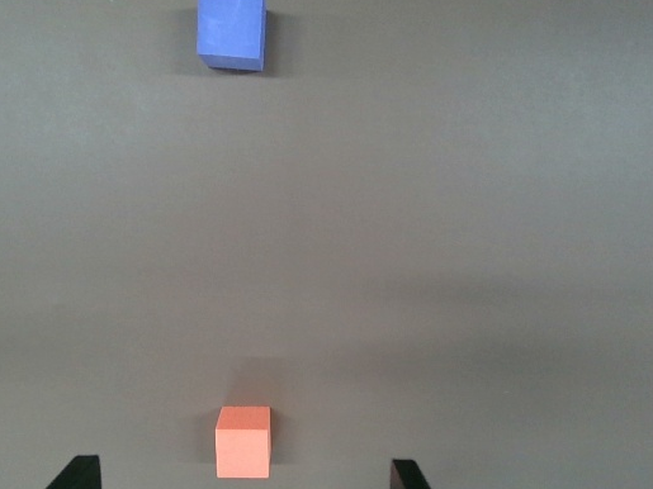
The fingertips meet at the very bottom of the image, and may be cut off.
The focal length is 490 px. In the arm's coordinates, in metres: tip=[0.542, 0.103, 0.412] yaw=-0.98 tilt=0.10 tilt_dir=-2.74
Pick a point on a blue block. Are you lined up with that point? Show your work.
Blue block: at (232, 14)
Going straight down, the gripper lands at: (276, 264)
Offset right in the image ~ -0.037 m
Offset up in the image ~ 0.245 m
Image right, in the arm's axes = (cos(yaw), sin(yaw)) = (cos(-0.98), sin(-0.98)) = (0.557, -0.830)
Image up, in the arm's axes = (-sin(yaw), cos(yaw)) = (0.830, 0.557)
Move = offset right * image right + offset up * image up = -0.037 * (0.557, -0.830) + 0.245 * (0.830, 0.557) = (0.183, 0.167) m
Goal = tip + move = (0.542, 0.103) + (0.183, 0.167) = (0.725, 0.270) m
Length of the move = sqrt(0.183**2 + 0.167**2) = 0.248 m
Lined up (within 0.02 m)? 0.248 >= 0.02, so no
